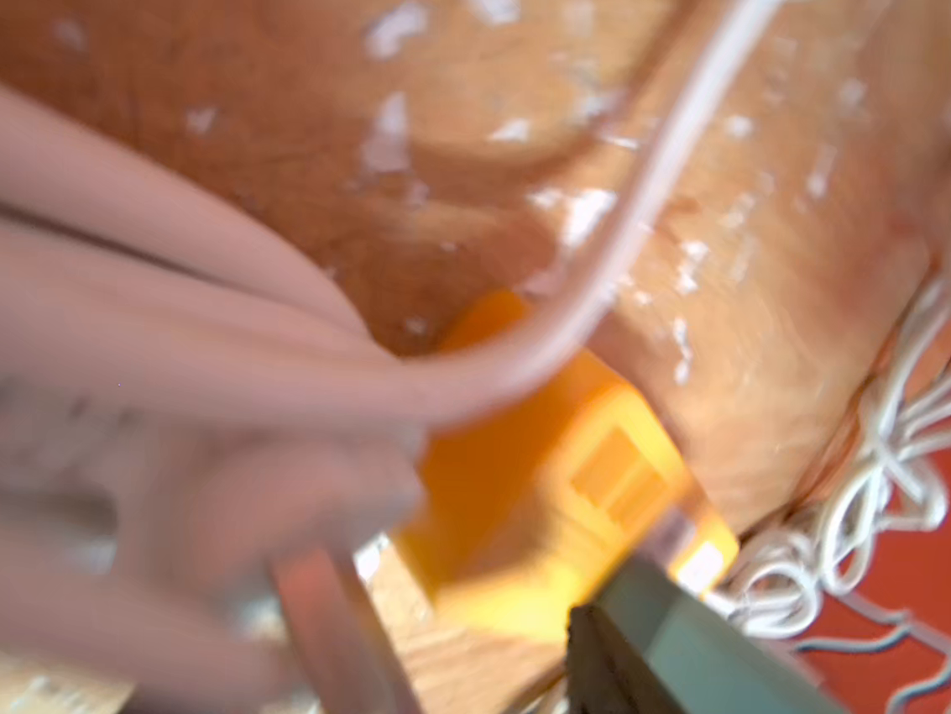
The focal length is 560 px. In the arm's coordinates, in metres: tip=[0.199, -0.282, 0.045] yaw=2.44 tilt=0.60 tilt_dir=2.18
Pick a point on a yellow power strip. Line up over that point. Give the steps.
Yellow power strip: at (540, 486)
Where the gripper would land: (321, 509)
Error right in the image ≈ 0.024 m
Error up in the image ≈ 0.024 m
Image right, in the arm's axes = (cos(yaw), sin(yaw)) = (cos(2.44), sin(2.44)) = (-0.764, 0.645)
Image up, in the arm's axes = (-sin(yaw), cos(yaw)) = (-0.645, -0.764)
Move = error right · image right + error up · image up = 0.024 · (-0.764, 0.645) + 0.024 · (-0.645, -0.764) = (-0.034, -0.003) m
Goal = tip + move = (0.199, -0.282) + (-0.034, -0.003) = (0.165, -0.285) m
Length of the move = √((-0.034)² + (-0.003)²) = 0.034 m
Already lined up (within 0.02 m)? 0.034 ≥ 0.02, so no
